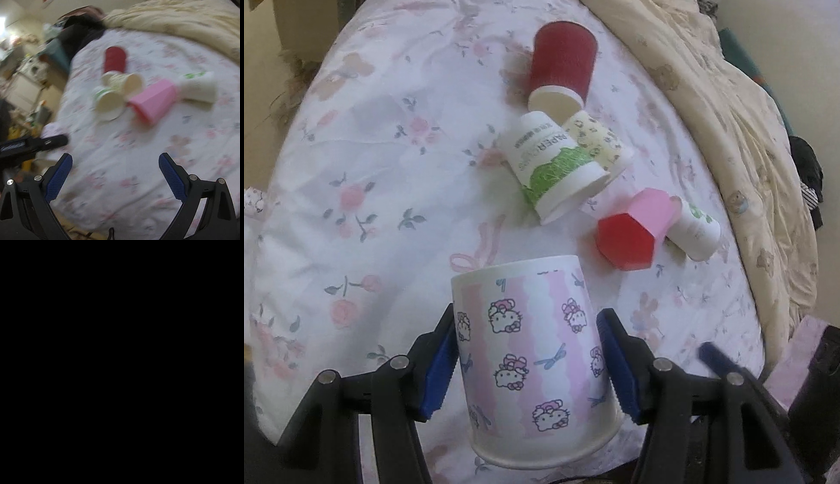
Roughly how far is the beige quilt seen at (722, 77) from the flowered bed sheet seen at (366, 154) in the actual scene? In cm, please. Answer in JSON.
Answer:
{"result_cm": 99.3}
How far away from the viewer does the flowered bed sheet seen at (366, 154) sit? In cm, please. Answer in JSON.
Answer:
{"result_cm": 16.7}
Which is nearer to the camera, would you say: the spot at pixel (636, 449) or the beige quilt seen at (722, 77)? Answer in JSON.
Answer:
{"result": "spot at pixel (636, 449)"}
